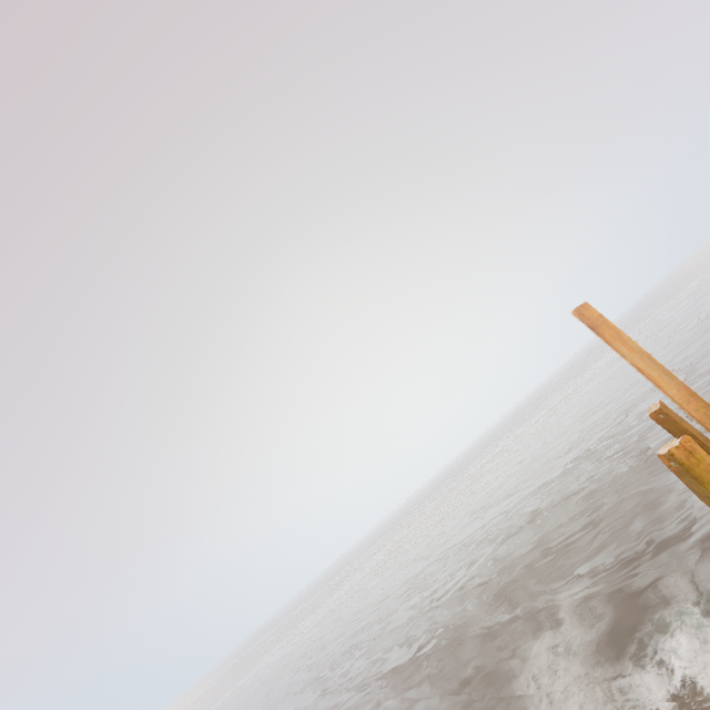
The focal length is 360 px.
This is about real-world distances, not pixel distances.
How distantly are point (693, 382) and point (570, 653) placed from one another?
19.3 metres

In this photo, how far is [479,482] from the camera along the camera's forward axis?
188ft

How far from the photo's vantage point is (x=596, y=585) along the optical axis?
11000 mm

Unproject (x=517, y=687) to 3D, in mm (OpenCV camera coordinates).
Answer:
(4435, 9067, 9688)

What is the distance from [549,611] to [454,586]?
11.0 m

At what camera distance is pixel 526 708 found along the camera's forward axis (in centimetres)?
880

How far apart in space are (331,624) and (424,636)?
33884 mm

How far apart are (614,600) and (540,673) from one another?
9.22ft

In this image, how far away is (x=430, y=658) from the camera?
15188 mm

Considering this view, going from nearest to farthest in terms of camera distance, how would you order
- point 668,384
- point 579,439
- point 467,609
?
1. point 668,384
2. point 467,609
3. point 579,439

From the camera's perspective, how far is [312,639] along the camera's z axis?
45.2 m

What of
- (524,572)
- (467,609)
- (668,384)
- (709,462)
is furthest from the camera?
(467,609)

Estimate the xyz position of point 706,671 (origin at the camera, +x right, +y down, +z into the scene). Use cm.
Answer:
(616, 556, 623)

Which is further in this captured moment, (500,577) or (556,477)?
(556,477)

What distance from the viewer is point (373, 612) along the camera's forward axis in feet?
104

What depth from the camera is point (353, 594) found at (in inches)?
2132

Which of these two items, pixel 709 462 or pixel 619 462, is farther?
pixel 619 462

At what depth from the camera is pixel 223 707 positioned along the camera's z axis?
2088 inches

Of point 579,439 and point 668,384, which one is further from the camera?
point 579,439

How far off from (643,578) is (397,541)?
238 feet

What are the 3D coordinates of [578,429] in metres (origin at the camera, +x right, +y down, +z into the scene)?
(21.43, 7.18, 34.03)

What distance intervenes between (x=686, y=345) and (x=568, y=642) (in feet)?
106

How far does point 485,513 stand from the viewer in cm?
3291
